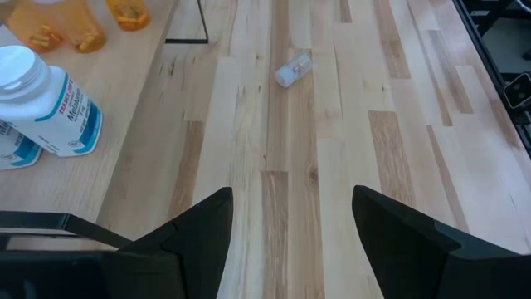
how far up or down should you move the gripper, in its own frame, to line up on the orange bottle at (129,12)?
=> up 10.2cm
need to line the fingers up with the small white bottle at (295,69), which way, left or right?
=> right
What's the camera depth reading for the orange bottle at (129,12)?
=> 29.9cm
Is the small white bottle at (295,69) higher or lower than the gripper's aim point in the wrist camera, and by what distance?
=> up 3.2cm
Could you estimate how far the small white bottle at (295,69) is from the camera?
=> 46.5cm
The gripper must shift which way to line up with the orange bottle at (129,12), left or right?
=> left
